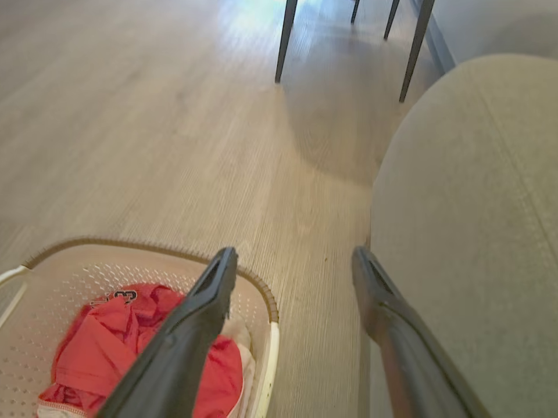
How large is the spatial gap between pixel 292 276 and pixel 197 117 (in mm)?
514

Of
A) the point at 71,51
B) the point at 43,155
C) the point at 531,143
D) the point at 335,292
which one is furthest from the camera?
the point at 71,51

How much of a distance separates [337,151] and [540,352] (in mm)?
612

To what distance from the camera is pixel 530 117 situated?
223mm

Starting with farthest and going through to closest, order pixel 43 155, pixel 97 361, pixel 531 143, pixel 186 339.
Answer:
pixel 43 155, pixel 97 361, pixel 531 143, pixel 186 339

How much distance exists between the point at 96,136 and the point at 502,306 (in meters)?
0.821

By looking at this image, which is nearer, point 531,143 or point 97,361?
point 531,143

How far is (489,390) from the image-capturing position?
0.158 meters

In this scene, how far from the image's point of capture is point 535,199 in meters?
0.177

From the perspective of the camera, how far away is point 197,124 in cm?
75.2

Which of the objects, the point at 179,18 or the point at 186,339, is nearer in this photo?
the point at 186,339

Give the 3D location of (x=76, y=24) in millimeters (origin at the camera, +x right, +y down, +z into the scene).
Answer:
(-802, -734, 1125)

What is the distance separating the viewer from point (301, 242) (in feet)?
1.754

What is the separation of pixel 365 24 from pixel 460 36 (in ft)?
2.041

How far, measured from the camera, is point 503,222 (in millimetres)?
184

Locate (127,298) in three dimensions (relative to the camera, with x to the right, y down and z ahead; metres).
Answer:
(-0.196, 0.116, 0.377)

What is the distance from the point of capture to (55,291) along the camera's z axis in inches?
13.83

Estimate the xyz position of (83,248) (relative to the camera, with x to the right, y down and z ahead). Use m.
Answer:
(-0.231, 0.046, 0.344)

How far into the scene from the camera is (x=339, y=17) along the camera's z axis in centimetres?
132.5

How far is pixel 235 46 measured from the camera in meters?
1.066

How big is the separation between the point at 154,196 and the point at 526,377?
598mm

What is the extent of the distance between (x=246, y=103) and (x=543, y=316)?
31.81 inches
